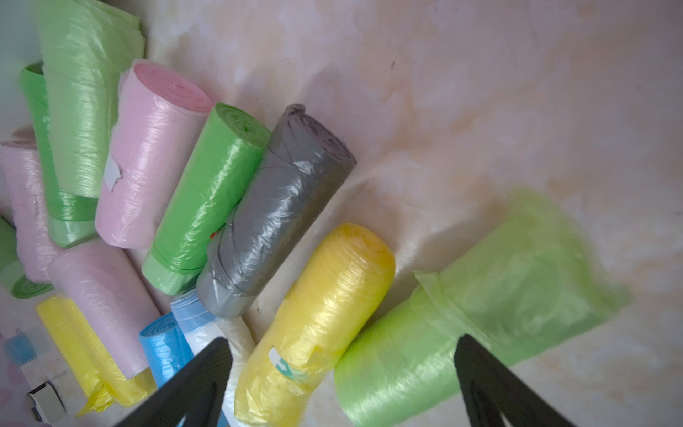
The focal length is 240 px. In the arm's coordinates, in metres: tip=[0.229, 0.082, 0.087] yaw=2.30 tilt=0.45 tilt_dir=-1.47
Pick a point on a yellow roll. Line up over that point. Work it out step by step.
Yellow roll: at (317, 317)
Going straight down, the gripper lands at: (364, 301)
Gap right in the image ~ -0.026 m
Gap up in the image ~ -0.012 m
Image right, in the arm's axes = (cos(yaw), sin(yaw)) = (cos(2.30), sin(2.30)) = (-0.666, 0.746)
Image up, in the arm's axes = (-sin(yaw), cos(yaw)) = (-0.746, -0.666)
Move = gap right * image right + gap up * image up = -0.026 * (-0.666, 0.746) + (-0.012) * (-0.746, -0.666) = (0.026, -0.011) m
Target = tip + move = (0.229, 0.082) + (0.026, -0.011) = (0.255, 0.071) m
Length of the move = sqrt(0.026**2 + (-0.011)**2) = 0.028 m
Lined up already (within 0.02 m)? 0.028 >= 0.02, so no
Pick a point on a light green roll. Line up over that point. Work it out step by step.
Light green roll: at (481, 317)
Going straight down, the gripper lands at: (364, 301)
Gap right in the image ~ 0.053 m
Gap up in the image ~ 0.006 m (as if seen from straight overhead; perspective puts the point's pixel below the landing spot)
Image right, in the arm's axes = (cos(yaw), sin(yaw)) = (cos(2.30), sin(2.30)) = (-0.666, 0.746)
Image up, in the arm's axes = (-sin(yaw), cos(yaw)) = (-0.746, -0.666)
Move = gap right * image right + gap up * image up = 0.053 * (-0.666, 0.746) + 0.006 * (-0.746, -0.666) = (-0.040, 0.036) m
Target = tip + move = (0.229, 0.082) + (-0.040, 0.036) = (0.189, 0.118) m
Length of the move = sqrt((-0.040)**2 + 0.036**2) = 0.054 m
Lined up already (within 0.02 m)? 0.054 >= 0.02, so no
